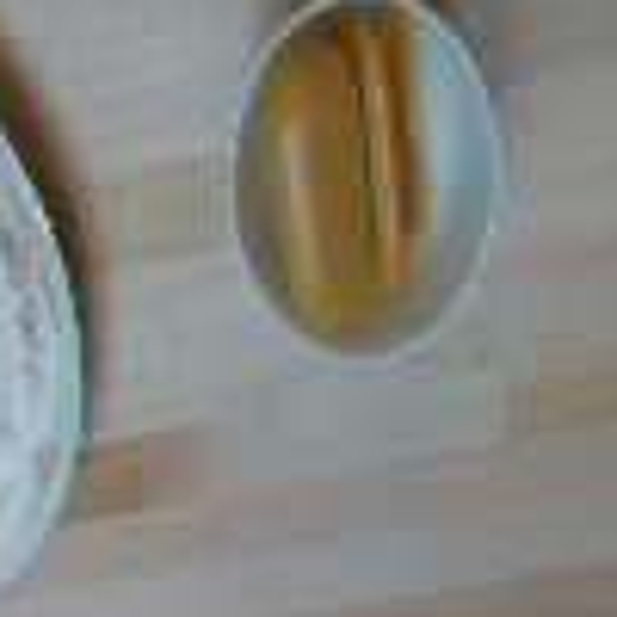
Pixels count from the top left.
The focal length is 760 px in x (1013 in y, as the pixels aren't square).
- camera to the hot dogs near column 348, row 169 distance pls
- 30.8 centimetres
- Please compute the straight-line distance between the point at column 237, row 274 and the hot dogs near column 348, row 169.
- 9.2 centimetres
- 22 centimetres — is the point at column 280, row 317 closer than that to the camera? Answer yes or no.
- no
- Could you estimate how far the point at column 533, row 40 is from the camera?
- 33.0 centimetres
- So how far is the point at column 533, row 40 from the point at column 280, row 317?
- 14.4 centimetres
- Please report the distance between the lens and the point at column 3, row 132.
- 34.4 centimetres
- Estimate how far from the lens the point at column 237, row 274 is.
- 37.8 centimetres
